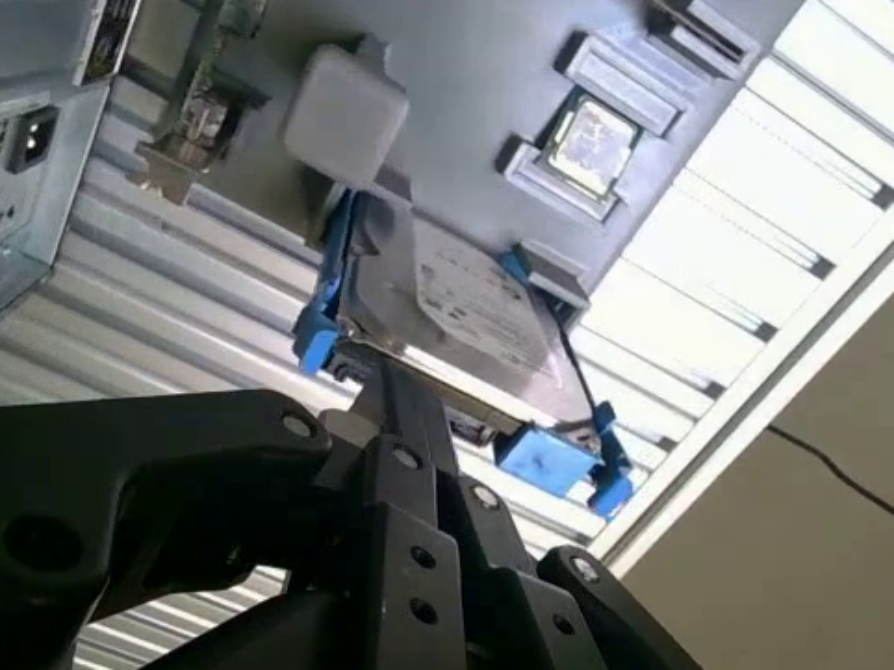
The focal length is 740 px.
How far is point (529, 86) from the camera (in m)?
0.31
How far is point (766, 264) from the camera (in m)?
0.36
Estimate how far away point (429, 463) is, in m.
0.12
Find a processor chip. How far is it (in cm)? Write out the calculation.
Location: (588, 149)
Edges: (570, 180), (611, 112)
Span in the image = √((611 - 570)² + (180 - 112)²) = 79 px
Real span ≈ 3.2 cm
Depth = focal length × real span / span in the image = 740 × 3.2 / 79 = 30.0 cm
